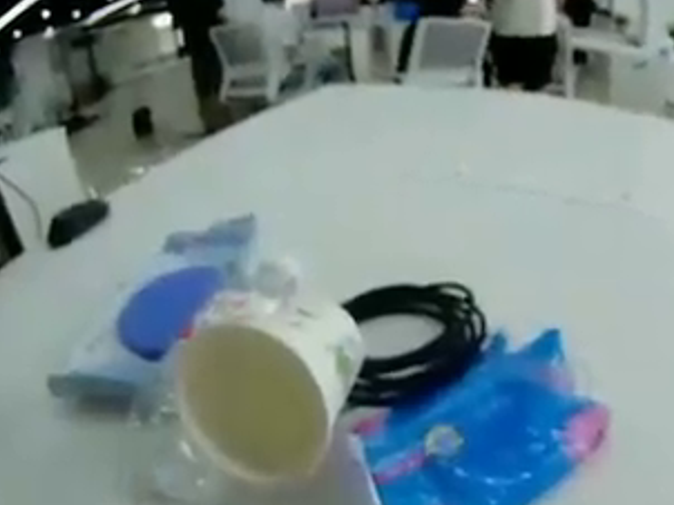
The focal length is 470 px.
what's the gap in depth from the surface at (277, 454) to the surface at (253, 14)
Round it.
Something like 260 cm.

what's the gap in depth from the surface at (103, 358) to the surface at (601, 255)
Round it.
Something like 6 cm.

what's the gap in depth from the surface at (61, 380) to the surface at (559, 50)
Round it.
Something like 210 cm.

Judge whether the surface at (536, 456) lies more than 10 cm away from the camera. Reply YES or NO.
YES.

What distance is there between the surface at (61, 380) and the surface at (601, 255)? Round it.
~43 cm

